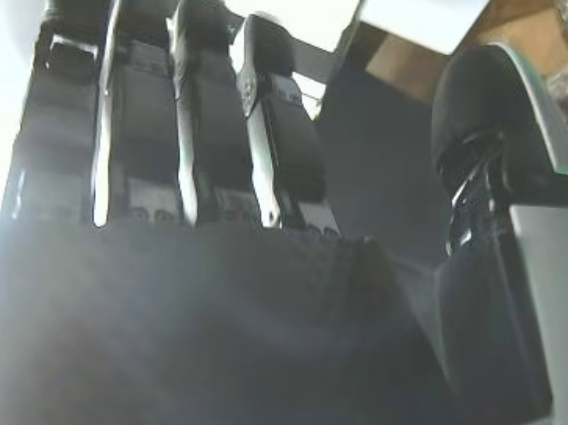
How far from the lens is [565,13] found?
83.2 centimetres

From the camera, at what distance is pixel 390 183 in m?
0.840

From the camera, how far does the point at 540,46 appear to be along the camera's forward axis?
90.1cm

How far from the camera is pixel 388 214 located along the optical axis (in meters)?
0.828
